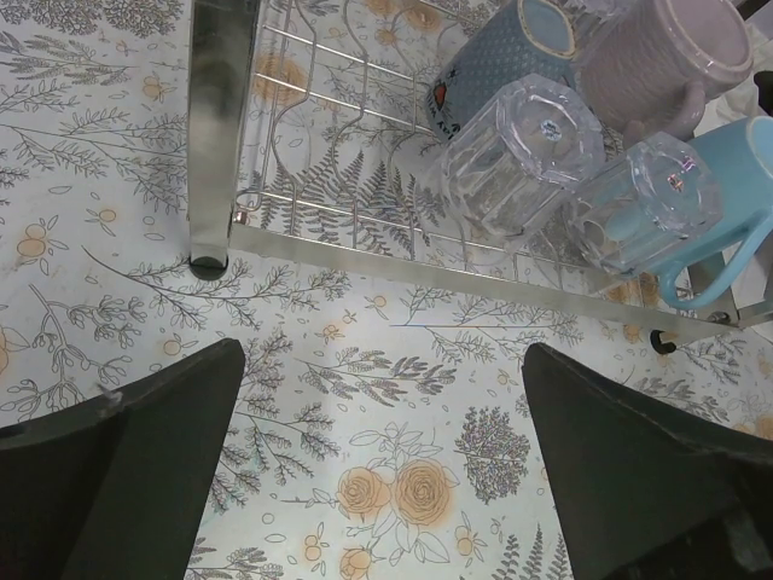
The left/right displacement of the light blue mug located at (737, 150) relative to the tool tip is 8.5 inches right.
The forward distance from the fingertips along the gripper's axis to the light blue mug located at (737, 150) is 6.6 inches.
